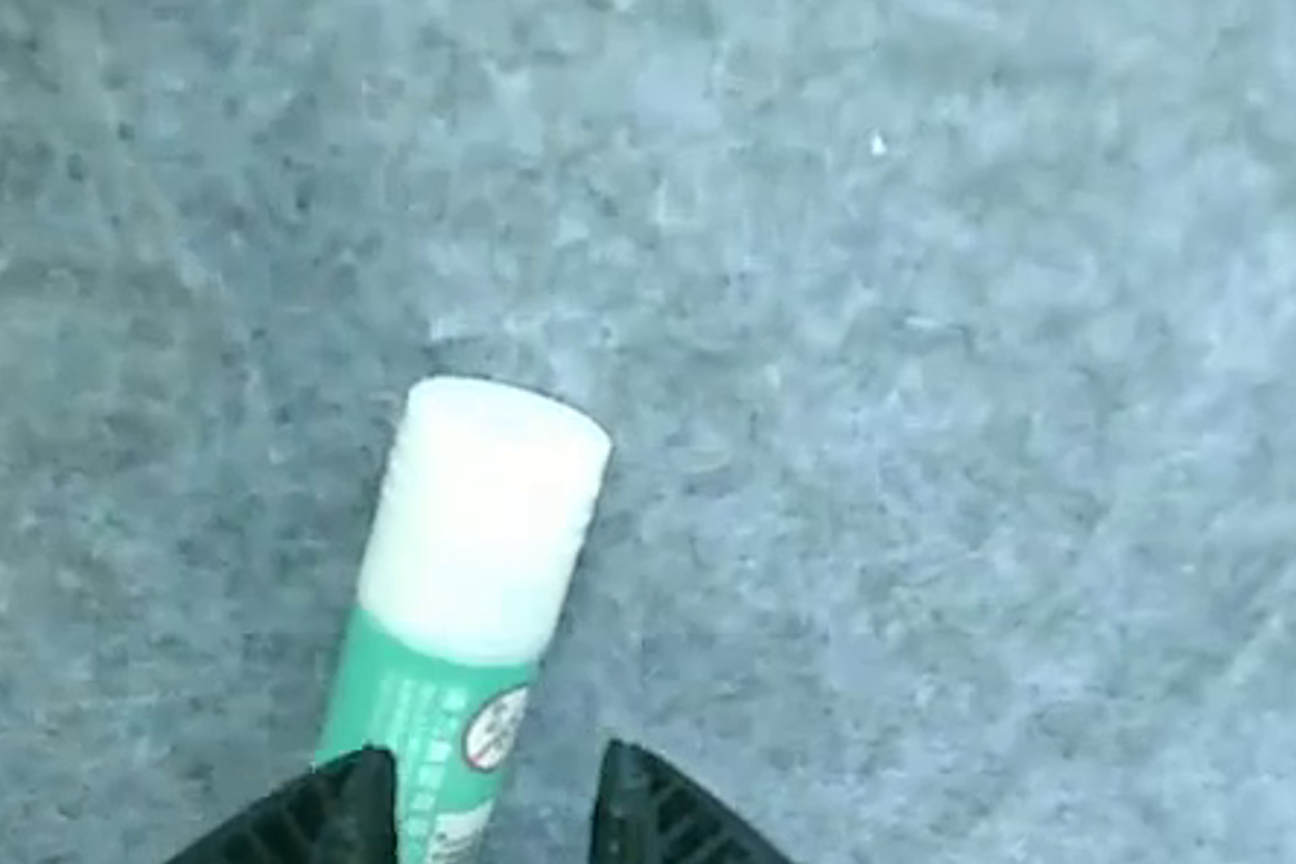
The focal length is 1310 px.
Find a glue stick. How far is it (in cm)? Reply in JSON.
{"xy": [450, 690], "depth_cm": 12.8}
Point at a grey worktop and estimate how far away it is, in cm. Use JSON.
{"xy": [1037, 281], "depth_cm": 12.7}
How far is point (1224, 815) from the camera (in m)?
0.149
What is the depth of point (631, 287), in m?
0.128
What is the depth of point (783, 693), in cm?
14.4
